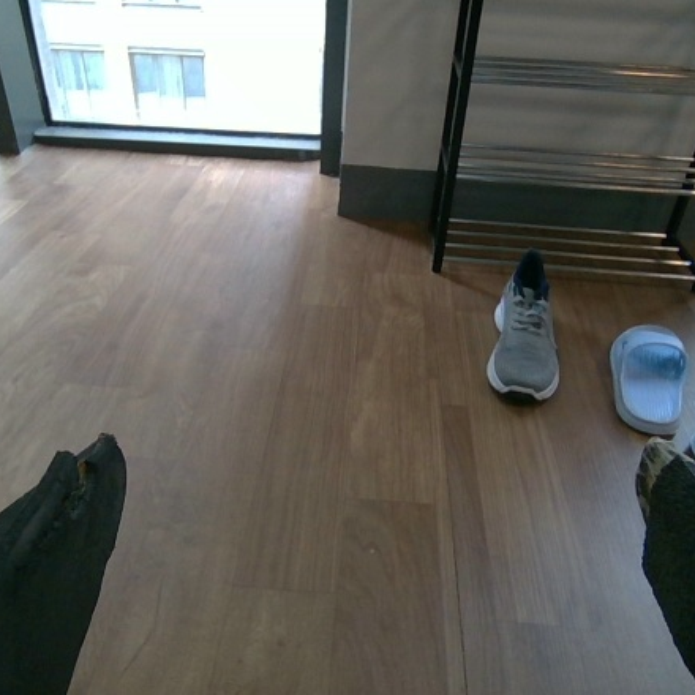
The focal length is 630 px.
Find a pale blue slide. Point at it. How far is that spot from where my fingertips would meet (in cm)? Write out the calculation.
Where the fingertips would meet: at (374, 457), depth ≈ 10.2 cm
Pale blue slide: at (649, 378), depth ≈ 86.0 cm
Forward = object depth - fingertip depth = 86.0 - 10.2 = 75.8 cm
Right of the fingertips ≈ 44.5 cm
Down from the fingertips ≈ 5.2 cm
Total distance = √(forward² + right² + down²) = √(75.8² + 44.5² + 5.2²) = 88.1 cm
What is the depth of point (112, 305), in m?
1.071
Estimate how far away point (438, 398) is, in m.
0.874
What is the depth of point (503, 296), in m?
1.017
